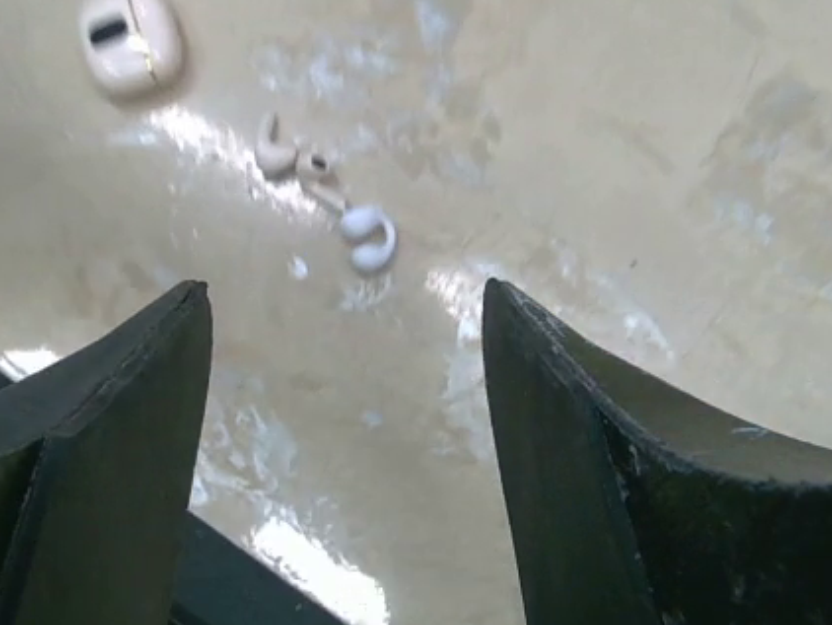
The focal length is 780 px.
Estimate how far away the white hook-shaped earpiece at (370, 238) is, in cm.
34.3
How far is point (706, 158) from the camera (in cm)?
33.6
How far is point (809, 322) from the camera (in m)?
0.31
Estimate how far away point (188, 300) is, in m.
0.13
